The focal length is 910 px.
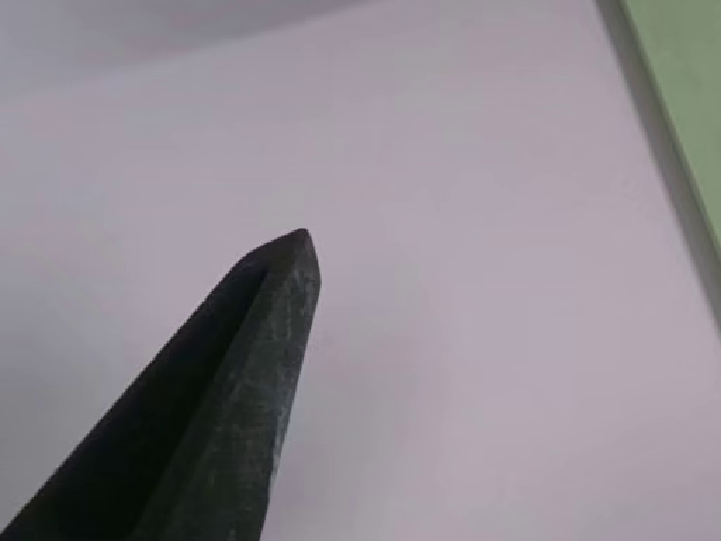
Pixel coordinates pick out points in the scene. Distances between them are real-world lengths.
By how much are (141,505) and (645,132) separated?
0.970ft

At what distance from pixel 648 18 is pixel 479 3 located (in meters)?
0.069

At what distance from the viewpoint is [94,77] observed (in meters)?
0.389

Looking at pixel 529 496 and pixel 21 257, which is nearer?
pixel 529 496

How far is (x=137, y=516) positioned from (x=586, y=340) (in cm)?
26.0

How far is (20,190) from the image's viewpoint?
1.247 feet

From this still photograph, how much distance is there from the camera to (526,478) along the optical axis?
0.313m

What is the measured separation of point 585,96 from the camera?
1.142ft

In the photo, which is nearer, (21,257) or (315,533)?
(315,533)

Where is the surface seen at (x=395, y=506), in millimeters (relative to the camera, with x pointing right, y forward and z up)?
(13, 319, -82)

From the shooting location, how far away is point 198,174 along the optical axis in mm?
369

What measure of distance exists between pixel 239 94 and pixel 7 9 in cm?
10.3

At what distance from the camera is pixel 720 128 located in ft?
1.088

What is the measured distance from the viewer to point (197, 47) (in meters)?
0.385

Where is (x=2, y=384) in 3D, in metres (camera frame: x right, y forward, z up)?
(-0.124, 0.359, -0.041)

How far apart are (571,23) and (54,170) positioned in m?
0.208

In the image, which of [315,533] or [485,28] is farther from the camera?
[485,28]

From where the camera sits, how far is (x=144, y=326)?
0.355 m

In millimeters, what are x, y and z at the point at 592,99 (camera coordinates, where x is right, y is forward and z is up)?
(91, 347, 68)

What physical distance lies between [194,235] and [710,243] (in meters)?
0.194

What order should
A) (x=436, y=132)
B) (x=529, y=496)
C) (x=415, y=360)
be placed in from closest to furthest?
1. (x=529, y=496)
2. (x=415, y=360)
3. (x=436, y=132)

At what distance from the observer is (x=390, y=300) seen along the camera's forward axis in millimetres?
340

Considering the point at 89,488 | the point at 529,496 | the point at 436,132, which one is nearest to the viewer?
the point at 89,488
